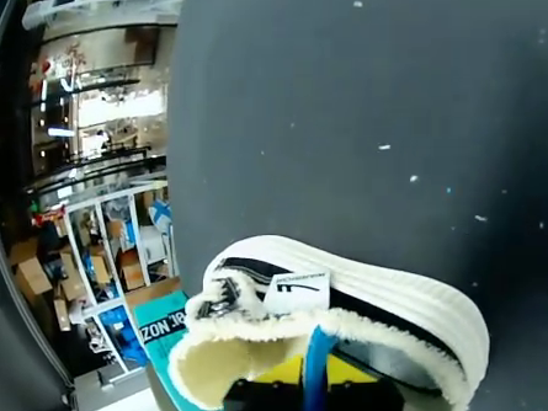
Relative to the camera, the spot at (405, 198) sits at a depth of 0.121 m.
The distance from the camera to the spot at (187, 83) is 0.361 m.
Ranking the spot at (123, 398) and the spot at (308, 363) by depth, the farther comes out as the spot at (123, 398).
